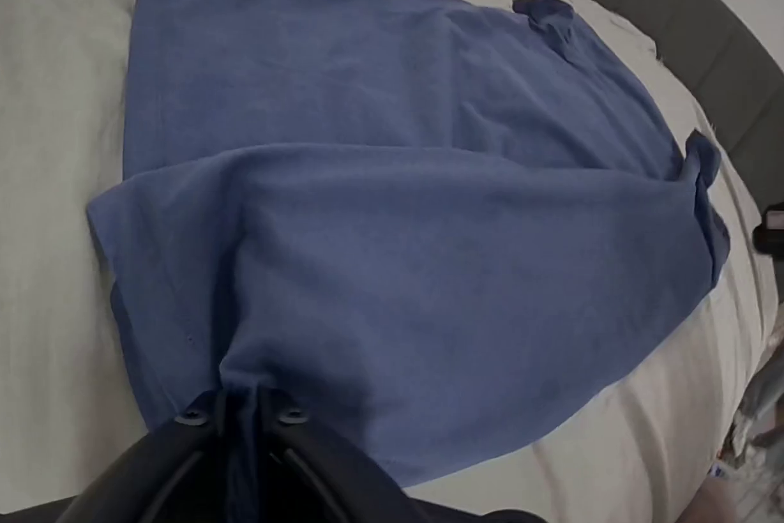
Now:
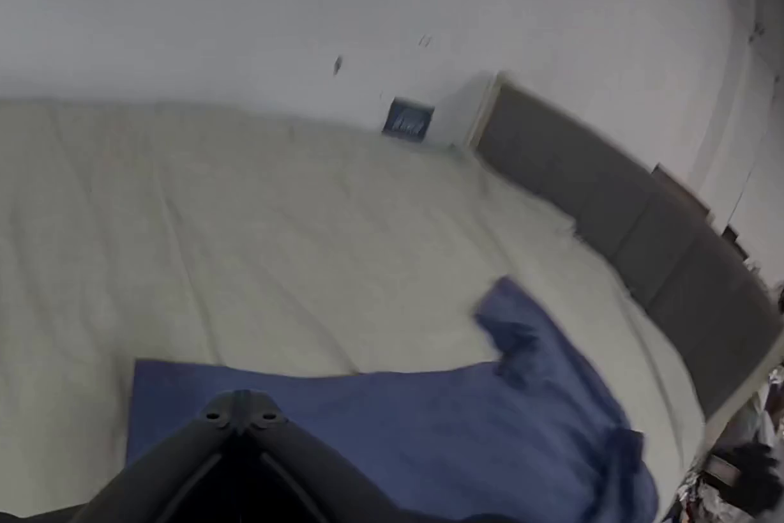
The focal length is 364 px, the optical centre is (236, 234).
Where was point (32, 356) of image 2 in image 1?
[49, 31]
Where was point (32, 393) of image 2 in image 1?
[43, 57]
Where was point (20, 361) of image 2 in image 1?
[33, 38]
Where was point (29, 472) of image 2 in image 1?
[20, 133]
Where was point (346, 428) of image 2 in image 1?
[463, 94]
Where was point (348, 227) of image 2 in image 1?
out of view
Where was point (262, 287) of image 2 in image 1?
out of view
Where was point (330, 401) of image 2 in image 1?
[435, 65]
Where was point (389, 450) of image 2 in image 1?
[520, 131]
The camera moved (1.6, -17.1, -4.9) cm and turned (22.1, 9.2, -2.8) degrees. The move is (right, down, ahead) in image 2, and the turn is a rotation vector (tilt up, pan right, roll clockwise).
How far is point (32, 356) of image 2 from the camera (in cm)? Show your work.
Same point in image 1: (49, 31)
Lens distortion: too large to triangulate
Estimated depth ≈ 27.3 cm
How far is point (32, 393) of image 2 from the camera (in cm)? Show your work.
Same point in image 1: (43, 57)
Lens distortion: too large to triangulate
Estimated depth ≈ 24.8 cm
